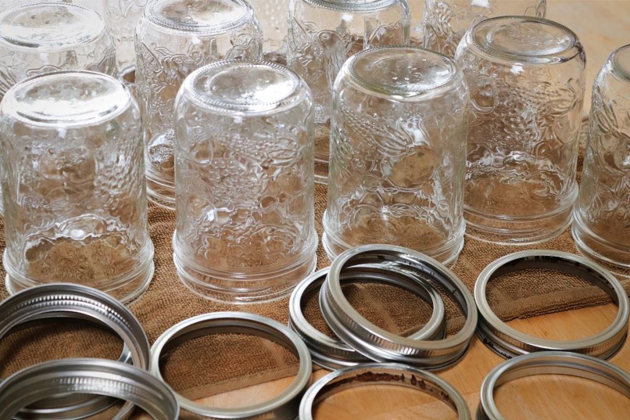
Q1. At what distance from the camera does the clear glass @ <243, 181> appear?
A1. It's about 833 millimetres away.

Q2. I need the width of the clear glass @ <243, 181>.
A2. Looks like 79 millimetres.

Q3. what is distance of the stack of metal rings @ <368, 333> to the camera
A3. Around 794 millimetres.

Q4. I'm wondering how far the clear glass @ <243, 181> is from the silver canning ring @ <360, 274>.
A4. Estimated: 96 millimetres.

